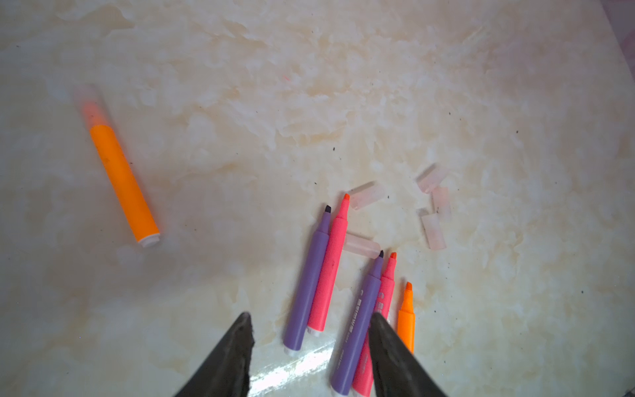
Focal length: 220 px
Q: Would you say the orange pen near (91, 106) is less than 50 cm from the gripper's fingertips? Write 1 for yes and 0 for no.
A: 1
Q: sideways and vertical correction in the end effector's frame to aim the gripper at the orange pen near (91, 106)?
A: left by 18.2 cm, up by 6.8 cm
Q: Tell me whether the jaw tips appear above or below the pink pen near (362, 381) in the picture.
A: above
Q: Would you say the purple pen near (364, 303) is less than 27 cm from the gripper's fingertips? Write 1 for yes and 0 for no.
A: 1
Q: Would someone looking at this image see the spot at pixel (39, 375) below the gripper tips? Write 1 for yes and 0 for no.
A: 1
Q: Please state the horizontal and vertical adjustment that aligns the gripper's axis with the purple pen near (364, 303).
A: right by 5.3 cm, down by 8.6 cm
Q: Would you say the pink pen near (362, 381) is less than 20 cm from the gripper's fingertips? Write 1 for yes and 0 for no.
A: 1
